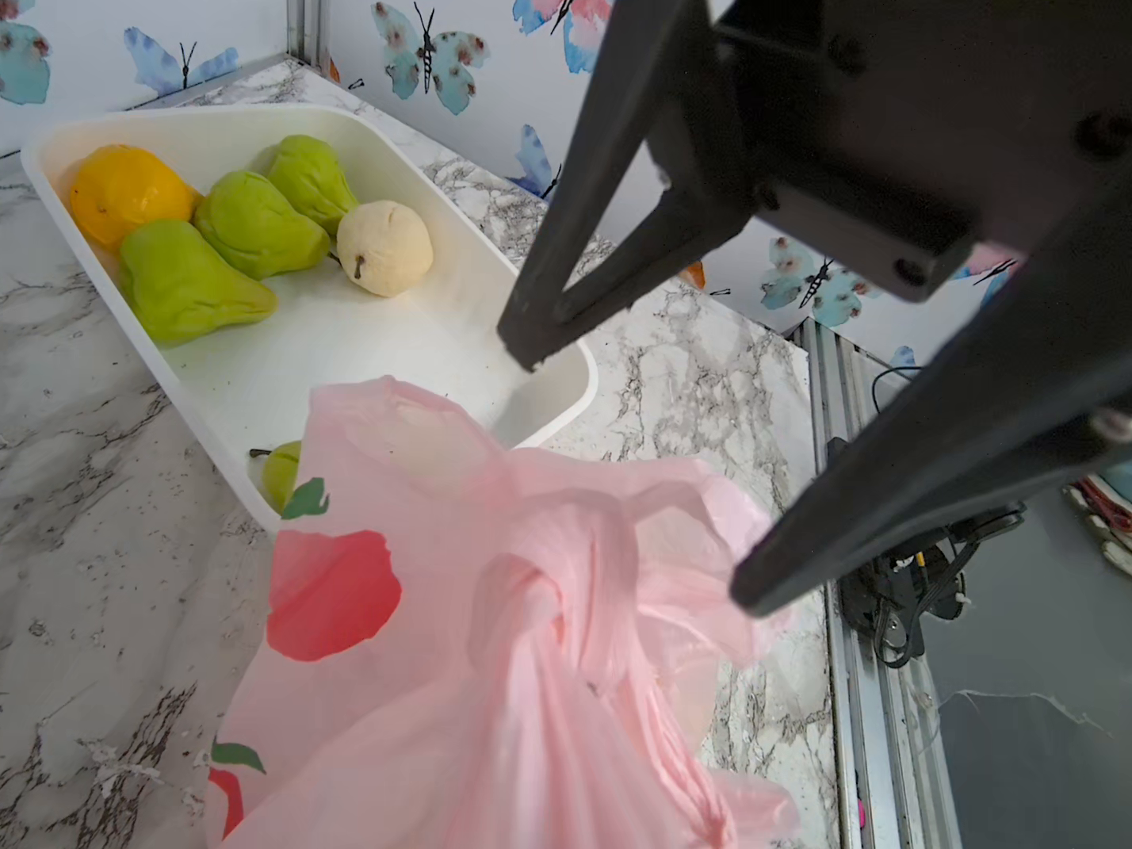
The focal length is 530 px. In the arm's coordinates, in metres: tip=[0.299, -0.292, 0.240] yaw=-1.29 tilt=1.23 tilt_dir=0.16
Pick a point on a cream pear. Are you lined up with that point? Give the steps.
Cream pear: at (384, 248)
Where the gripper would land if lowered vertically: (386, 841)
Gap right in the picture ≈ -0.074 m
Gap up in the picture ≈ 0.325 m
Picture right, in the arm's axes = (cos(yaw), sin(yaw)) = (cos(-1.29), sin(-1.29)) = (0.277, -0.961)
Picture up, in the arm's axes = (-sin(yaw), cos(yaw)) = (0.961, 0.277)
Move = gap right × picture right + gap up × picture up = -0.074 × (0.277, -0.961) + 0.325 × (0.961, 0.277) = (0.292, 0.161) m
Goal = tip + move = (0.299, -0.292) + (0.292, 0.161) = (0.591, -0.131) m
Length of the move = √(0.292² + 0.161²) = 0.333 m
Lined up (within 0.02 m)? 0.333 ≥ 0.02, so no
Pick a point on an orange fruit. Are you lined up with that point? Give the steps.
Orange fruit: at (128, 195)
Where the gripper would land if lowered vertically: (386, 841)
Gap right in the picture ≈ -0.231 m
Gap up in the picture ≈ 0.295 m
Picture right, in the arm's axes = (cos(yaw), sin(yaw)) = (cos(-1.29), sin(-1.29)) = (0.277, -0.961)
Picture up, in the arm's axes = (-sin(yaw), cos(yaw)) = (0.961, 0.277)
Move = gap right × picture right + gap up × picture up = -0.231 × (0.277, -0.961) + 0.295 × (0.961, 0.277) = (0.220, 0.304) m
Goal = tip + move = (0.299, -0.292) + (0.220, 0.304) = (0.519, 0.012) m
Length of the move = √(0.220² + 0.304²) = 0.375 m
Lined up (within 0.02 m)? 0.375 ≥ 0.02, so no
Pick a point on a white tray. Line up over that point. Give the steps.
White tray: at (48, 158)
Where the gripper would land if lowered vertically: (386, 841)
Gap right in the picture ≈ -0.276 m
Gap up in the picture ≈ 0.301 m
Picture right, in the arm's axes = (cos(yaw), sin(yaw)) = (cos(-1.29), sin(-1.29)) = (0.277, -0.961)
Picture up, in the arm's axes = (-sin(yaw), cos(yaw)) = (0.961, 0.277)
Move = gap right × picture right + gap up × picture up = -0.276 × (0.277, -0.961) + 0.301 × (0.961, 0.277) = (0.213, 0.349) m
Goal = tip + move = (0.299, -0.292) + (0.213, 0.349) = (0.512, 0.057) m
Length of the move = √(0.213² + 0.349²) = 0.409 m
Lined up to begin with (within 0.02 m)? 0.409 ≥ 0.02, so no
